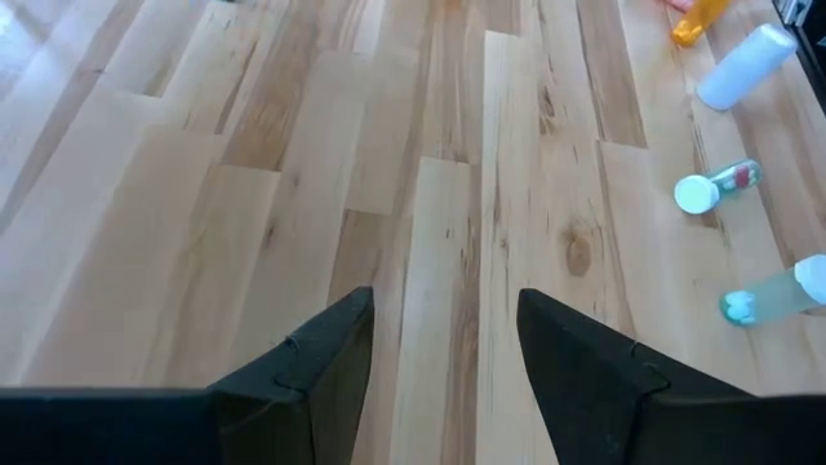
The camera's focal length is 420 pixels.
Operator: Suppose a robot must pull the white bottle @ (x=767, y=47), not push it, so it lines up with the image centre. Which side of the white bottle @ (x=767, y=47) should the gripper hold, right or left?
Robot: left
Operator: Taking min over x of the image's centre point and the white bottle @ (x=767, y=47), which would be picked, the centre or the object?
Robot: the centre
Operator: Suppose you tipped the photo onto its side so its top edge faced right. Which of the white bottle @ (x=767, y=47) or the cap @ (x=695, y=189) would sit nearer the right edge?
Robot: the white bottle
